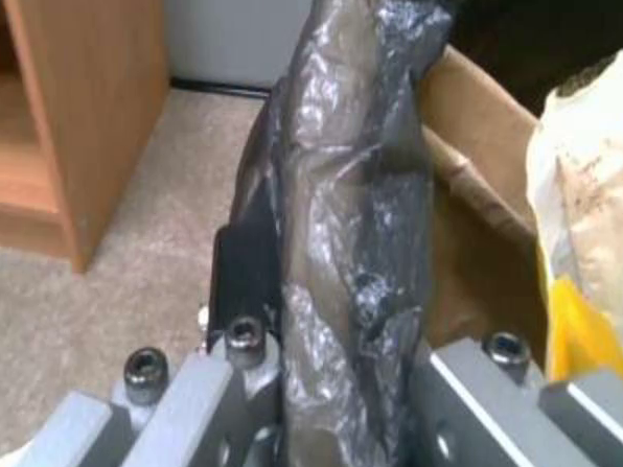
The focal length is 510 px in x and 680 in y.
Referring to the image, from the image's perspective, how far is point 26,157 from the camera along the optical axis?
50.2 centimetres

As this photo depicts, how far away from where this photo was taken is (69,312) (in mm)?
473

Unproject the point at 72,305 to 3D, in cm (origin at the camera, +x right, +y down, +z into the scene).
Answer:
(-23.2, 5.3, 47.8)

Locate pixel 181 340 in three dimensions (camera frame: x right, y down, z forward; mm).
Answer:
(-119, 73, 464)

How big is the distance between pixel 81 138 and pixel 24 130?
105 millimetres

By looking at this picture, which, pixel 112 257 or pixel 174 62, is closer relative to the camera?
pixel 112 257

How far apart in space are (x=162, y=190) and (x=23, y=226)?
0.497 feet

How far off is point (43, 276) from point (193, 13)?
294mm

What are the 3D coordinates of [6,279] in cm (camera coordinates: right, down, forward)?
(-30.8, 3.6, 48.9)

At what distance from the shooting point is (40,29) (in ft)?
1.257

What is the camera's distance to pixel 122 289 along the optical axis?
0.494 meters

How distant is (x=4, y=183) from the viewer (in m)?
0.479

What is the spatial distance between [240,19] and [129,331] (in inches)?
12.33

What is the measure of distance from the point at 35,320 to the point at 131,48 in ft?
0.811

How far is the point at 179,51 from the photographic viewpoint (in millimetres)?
642

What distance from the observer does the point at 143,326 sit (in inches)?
18.45

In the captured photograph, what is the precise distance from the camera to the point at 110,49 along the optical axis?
0.507m

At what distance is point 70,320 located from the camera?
46.8 cm

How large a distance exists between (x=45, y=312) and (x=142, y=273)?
0.316 ft
